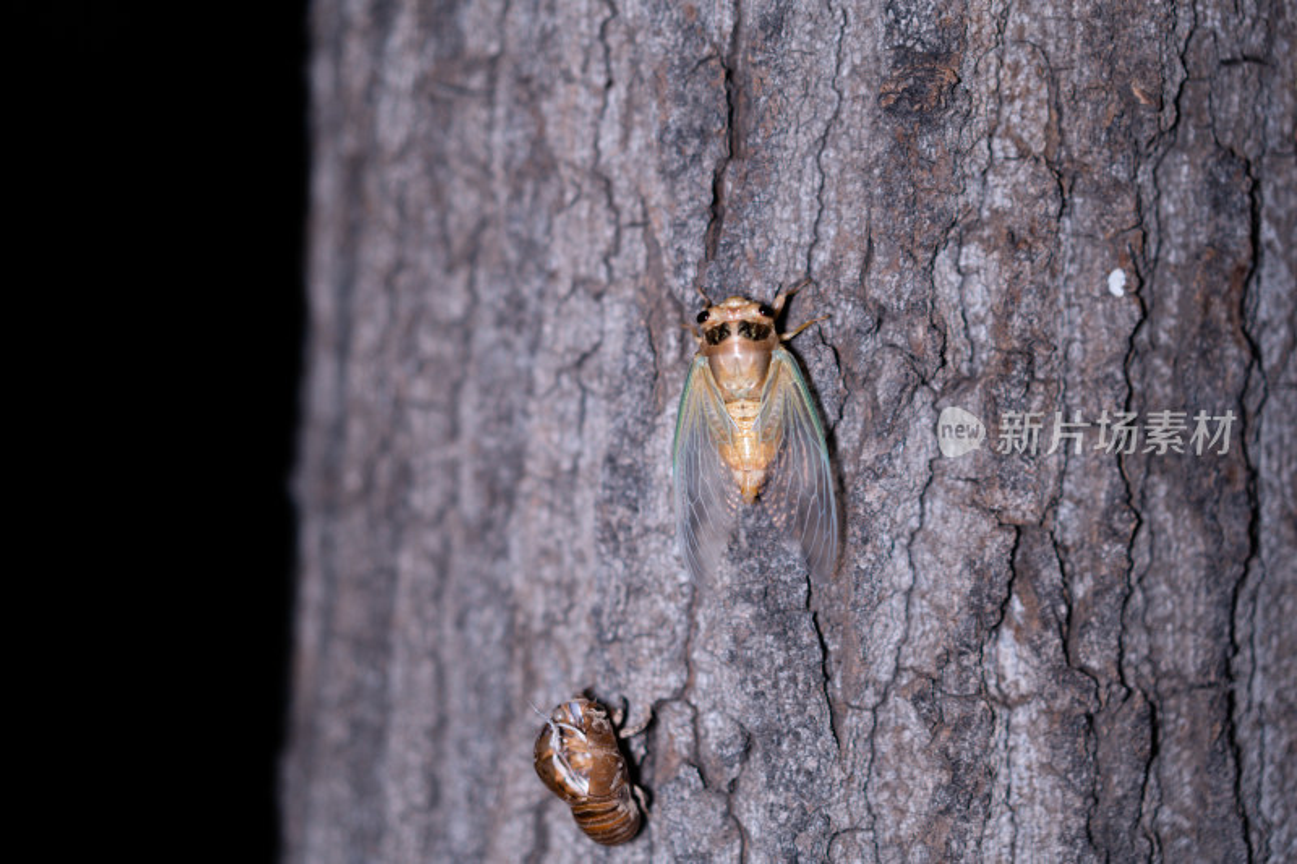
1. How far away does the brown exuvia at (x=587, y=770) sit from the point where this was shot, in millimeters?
181 mm.
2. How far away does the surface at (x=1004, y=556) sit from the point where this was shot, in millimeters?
174 mm.
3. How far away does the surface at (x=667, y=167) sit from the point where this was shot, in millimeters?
186 mm.
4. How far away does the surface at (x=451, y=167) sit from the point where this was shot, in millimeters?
211 mm.
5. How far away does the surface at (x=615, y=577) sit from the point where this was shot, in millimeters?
192 mm.
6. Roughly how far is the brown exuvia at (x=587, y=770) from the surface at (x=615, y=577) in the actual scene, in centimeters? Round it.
Approximately 3 cm.
